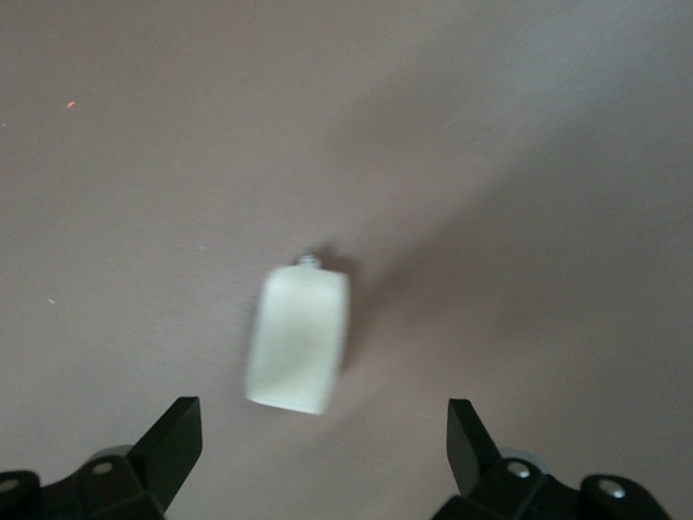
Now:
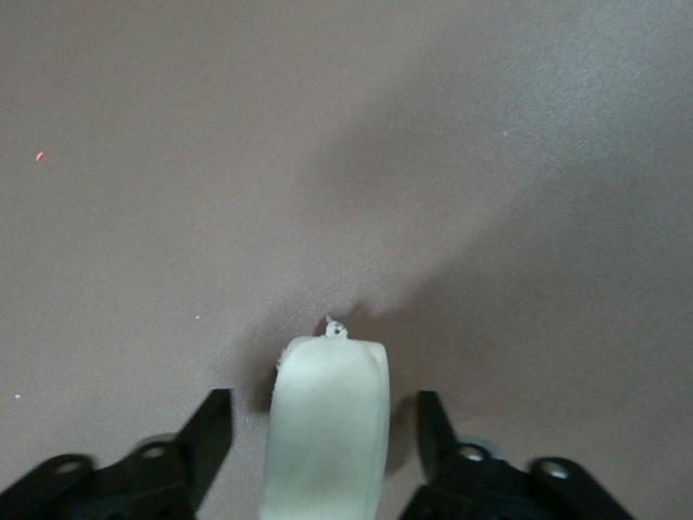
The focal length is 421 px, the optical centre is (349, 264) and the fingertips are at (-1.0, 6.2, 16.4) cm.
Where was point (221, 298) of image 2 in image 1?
[219, 234]
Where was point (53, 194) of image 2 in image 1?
[82, 138]
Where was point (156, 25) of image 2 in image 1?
[173, 3]
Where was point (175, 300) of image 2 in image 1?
[182, 233]
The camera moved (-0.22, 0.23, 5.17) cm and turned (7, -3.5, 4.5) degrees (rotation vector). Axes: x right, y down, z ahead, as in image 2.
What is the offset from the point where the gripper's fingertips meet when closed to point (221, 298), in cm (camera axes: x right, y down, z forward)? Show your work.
Match in image 1: (219, 234)
Lens distortion: small
With the camera's turn undone = (219, 234) rotated by (-7, 3.5, -4.5) degrees = (247, 295)
Parallax in x = 247 - 221 = 26 px
Pixels from centre = 247 - 349 = -102 px
Depth = (focal length × move right - pixels from centre × move ahead) / parallax = (421 × (-0.22) - (-102) × 5.17) / 26 = (-92.62 - (-527.34)) / 26 = 434.72 / 26 = 16.7 cm
Right of the camera = (x - centre x) × depth / focal length = (221 - 349) × 16.7 / 421 = -5.1 cm
Down from the camera = (y - centre y) × depth / focal length = (298 - 264) × 16.7 / 421 = 1.3 cm
From the fingertips = (right, down, depth) - fingertips = (-5.1, 1.3, 16.7) - (-1.0, 6.2, 16.4) = (-4.1, -4.9, 0.3) cm
Between the fingers? no
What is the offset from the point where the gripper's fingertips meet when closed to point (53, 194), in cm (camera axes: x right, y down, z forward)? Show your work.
Match in image 1: (82, 138)
Lens distortion: small
With the camera's turn undone = (82, 138) rotated by (-7, 3.5, -4.5) degrees = (116, 215)
Parallax in x = 116 - 53 = 63 px
Pixels from centre = 116 - 349 = -233 px
Depth = (focal length × move right - pixels from centre × move ahead) / parallax = (421 × (-0.22) - (-233) × 5.17) / 63 = (-92.62 - (-1204.61)) / 63 = 1111.99 / 63 = 17.7 cm
Right of the camera = (x - centre x) × depth / focal length = (53 - 349) × 17.7 / 421 = -12.4 cm
Down from the camera = (y - centre y) × depth / focal length = (194 - 264) × 17.7 / 421 = -2.9 cm
From the fingertips = (right, down, depth) - fingertips = (-12.4, -2.9, 17.7) - (-1.0, 6.2, 16.4) = (-11.4, -9.1, 1.3) cm
Between the fingers? no
